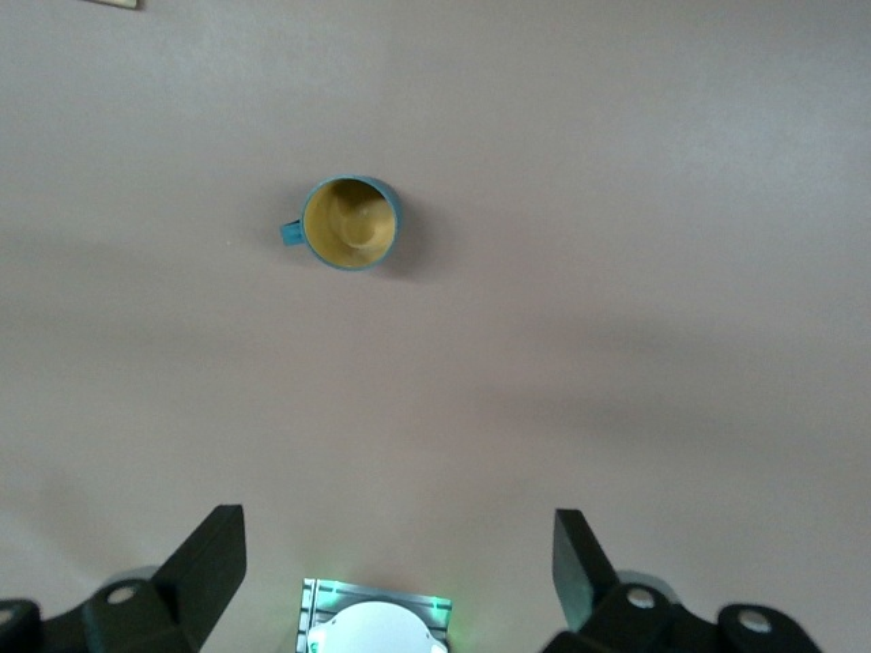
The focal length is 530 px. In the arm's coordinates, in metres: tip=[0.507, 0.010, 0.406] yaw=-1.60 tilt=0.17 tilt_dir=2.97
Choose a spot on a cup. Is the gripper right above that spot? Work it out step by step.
Cup: at (349, 221)
Spot straight below the gripper: (433, 278)
Gap right in the image ≈ -0.086 m
Gap up in the image ≈ 0.061 m
Image right, in the arm's axes = (cos(yaw), sin(yaw)) = (cos(-1.60), sin(-1.60)) = (-0.029, -1.000)
Image up, in the arm's axes = (-sin(yaw), cos(yaw)) = (1.000, -0.029)
Move = gap right · image right + gap up · image up = -0.086 · (-0.029, -1.000) + 0.061 · (1.000, -0.029) = (0.063, 0.084) m
Target = tip + move = (0.507, 0.010) + (0.063, 0.084) = (0.570, 0.094) m
Distance to move = √(0.063² + 0.084²) = 0.105 m
Lined up (within 0.02 m)? 0.105 ≥ 0.02, so no
